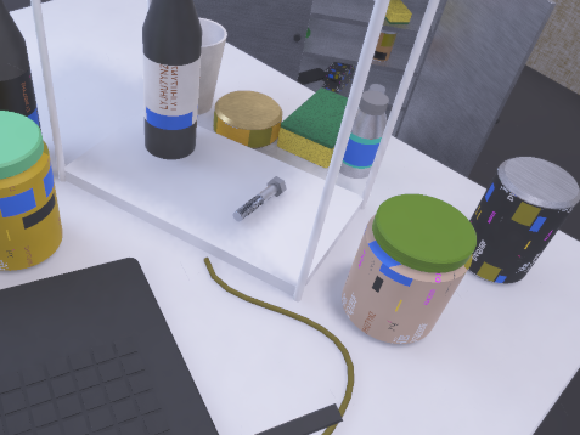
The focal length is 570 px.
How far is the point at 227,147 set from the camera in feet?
2.24

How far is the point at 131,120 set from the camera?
2.271ft

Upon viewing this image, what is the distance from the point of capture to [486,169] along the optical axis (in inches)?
91.31

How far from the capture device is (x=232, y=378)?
0.47 meters

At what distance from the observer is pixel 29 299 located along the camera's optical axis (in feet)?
1.56

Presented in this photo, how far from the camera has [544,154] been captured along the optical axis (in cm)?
245.9

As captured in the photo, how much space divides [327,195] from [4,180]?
26.1cm

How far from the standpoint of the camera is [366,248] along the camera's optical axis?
1.597 feet

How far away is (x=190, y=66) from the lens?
58.3 centimetres

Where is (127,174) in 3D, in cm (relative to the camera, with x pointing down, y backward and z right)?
(-4.8, -61.7, -18.0)

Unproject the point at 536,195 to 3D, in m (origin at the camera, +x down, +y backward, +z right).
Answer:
(-0.018, -0.540, 0.217)

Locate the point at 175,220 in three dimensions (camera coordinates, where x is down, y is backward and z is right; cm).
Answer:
(0.3, -57.6, -11.7)

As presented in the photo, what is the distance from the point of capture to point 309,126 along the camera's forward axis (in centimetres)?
70.4
